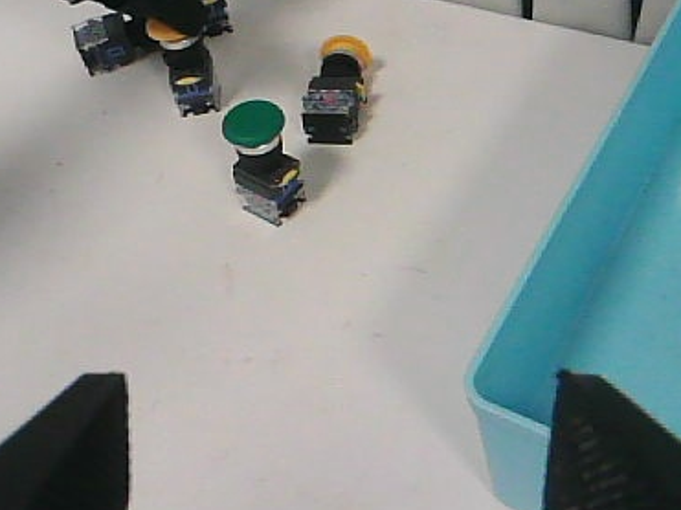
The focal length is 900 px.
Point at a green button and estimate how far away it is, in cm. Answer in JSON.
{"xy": [256, 121], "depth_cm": 54.2}
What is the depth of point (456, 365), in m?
0.497
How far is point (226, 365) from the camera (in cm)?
51.6
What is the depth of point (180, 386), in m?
0.511
